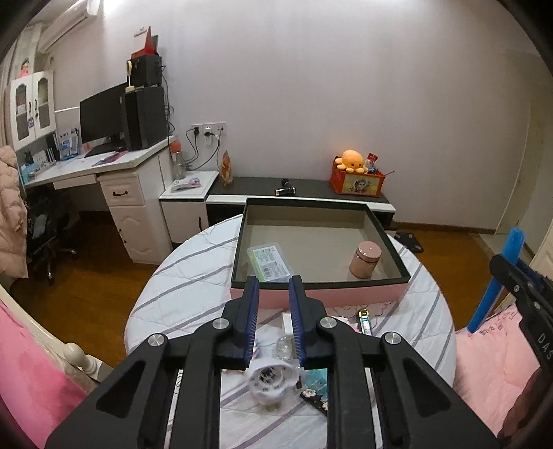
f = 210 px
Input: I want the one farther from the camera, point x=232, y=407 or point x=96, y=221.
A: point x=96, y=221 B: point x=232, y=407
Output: A: point x=96, y=221
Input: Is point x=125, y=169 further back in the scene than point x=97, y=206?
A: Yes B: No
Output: B: No
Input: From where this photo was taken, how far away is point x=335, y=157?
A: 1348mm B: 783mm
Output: A: 1348mm
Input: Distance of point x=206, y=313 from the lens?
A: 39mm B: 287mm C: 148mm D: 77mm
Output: B: 287mm
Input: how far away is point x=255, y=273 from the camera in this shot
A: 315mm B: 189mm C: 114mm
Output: A: 315mm
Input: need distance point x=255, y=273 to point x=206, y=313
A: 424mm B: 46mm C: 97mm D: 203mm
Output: C: 97mm
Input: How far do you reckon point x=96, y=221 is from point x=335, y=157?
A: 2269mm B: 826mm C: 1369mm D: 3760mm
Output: A: 2269mm
